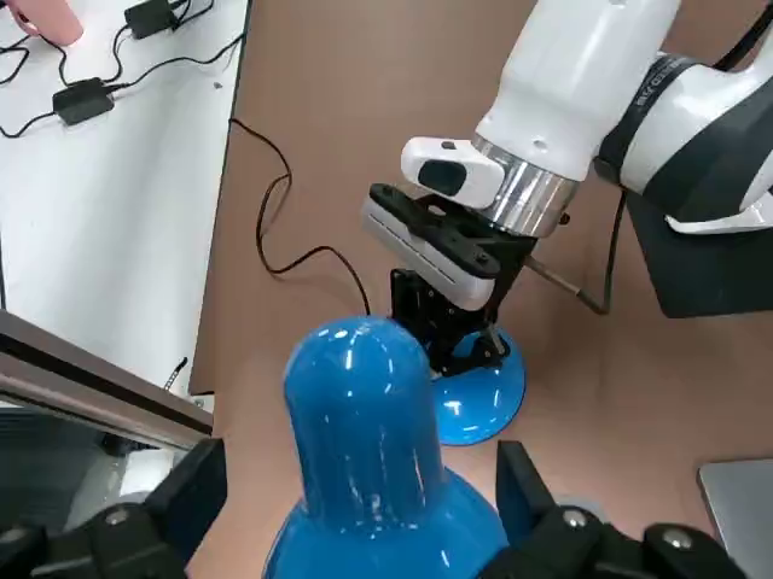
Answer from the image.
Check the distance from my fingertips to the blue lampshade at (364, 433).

12 mm.

